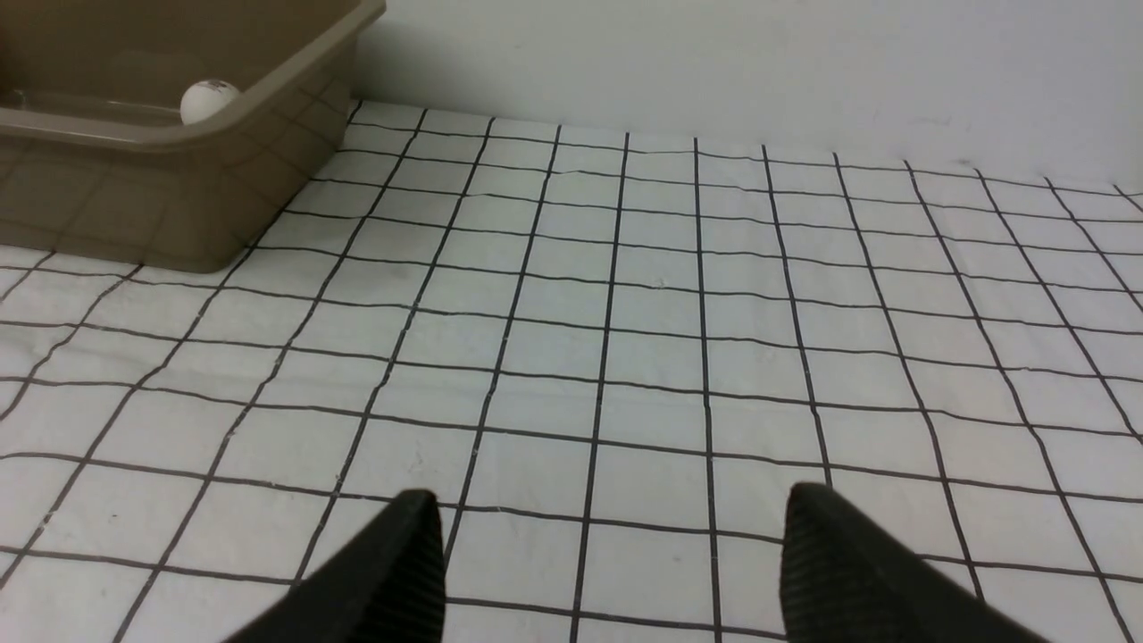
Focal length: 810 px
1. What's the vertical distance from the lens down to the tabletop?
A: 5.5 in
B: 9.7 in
B: 9.7 in
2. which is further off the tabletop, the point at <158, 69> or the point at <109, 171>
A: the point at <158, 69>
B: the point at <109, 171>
B: the point at <109, 171>
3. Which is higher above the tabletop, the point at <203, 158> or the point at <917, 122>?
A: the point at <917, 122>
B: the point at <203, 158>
B: the point at <203, 158>
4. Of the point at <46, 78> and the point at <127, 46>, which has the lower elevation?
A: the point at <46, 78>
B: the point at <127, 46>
A: the point at <46, 78>
